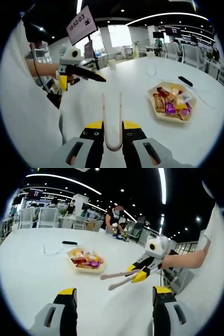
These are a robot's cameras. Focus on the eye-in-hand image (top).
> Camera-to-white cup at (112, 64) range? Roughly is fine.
64 cm
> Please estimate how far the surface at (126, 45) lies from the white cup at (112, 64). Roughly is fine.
484 cm
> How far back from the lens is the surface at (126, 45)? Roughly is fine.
456 cm
